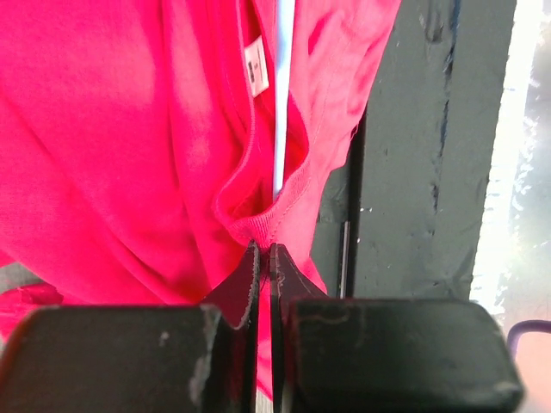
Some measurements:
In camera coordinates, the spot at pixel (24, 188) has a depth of 0.151 m.
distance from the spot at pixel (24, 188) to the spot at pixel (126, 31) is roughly 0.085 m
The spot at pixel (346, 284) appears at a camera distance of 0.254 m.
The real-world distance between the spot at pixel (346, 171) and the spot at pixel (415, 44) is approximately 0.094 m.
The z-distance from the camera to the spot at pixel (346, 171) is 0.236 m.
